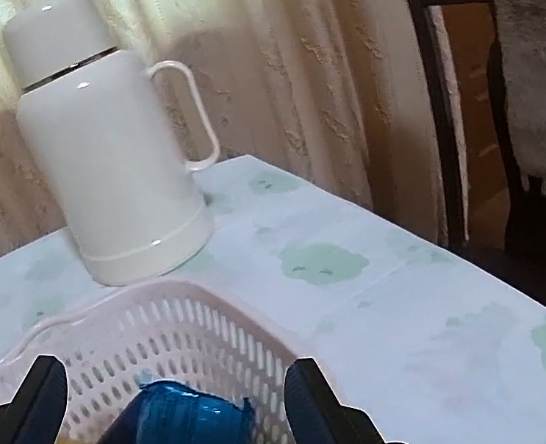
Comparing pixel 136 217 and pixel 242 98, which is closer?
pixel 136 217

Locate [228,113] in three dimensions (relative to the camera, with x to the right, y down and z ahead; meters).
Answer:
(-0.094, -0.246, 1.007)

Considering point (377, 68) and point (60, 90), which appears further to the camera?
point (377, 68)

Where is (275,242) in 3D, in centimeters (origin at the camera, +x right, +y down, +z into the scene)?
(0.3, 1.6, 36.9)

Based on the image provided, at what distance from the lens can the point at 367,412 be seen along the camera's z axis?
0.206 metres

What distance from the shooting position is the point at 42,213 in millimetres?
892

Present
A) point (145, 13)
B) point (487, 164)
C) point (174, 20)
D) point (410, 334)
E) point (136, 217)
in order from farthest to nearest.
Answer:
point (487, 164) > point (174, 20) > point (145, 13) > point (136, 217) > point (410, 334)

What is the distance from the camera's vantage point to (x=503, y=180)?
1645 mm

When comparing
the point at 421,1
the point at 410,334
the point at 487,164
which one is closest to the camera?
the point at 410,334

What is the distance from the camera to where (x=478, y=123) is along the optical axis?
58.08 inches

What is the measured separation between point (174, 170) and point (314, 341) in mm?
188

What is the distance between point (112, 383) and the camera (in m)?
0.219

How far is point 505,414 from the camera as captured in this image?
0.180 meters

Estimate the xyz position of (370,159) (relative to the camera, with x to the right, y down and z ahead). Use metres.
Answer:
(0.274, -0.172, 1.238)

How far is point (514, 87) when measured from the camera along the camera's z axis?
0.552m

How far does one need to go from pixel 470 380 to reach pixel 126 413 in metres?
0.169

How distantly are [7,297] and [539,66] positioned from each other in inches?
27.97

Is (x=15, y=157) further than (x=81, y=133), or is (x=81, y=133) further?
(x=15, y=157)

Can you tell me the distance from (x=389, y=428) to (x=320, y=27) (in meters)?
0.965

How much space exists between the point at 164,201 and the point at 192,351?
0.168m

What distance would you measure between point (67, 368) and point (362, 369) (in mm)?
157

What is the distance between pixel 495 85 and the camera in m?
0.612

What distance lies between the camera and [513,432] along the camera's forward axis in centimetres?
17.0
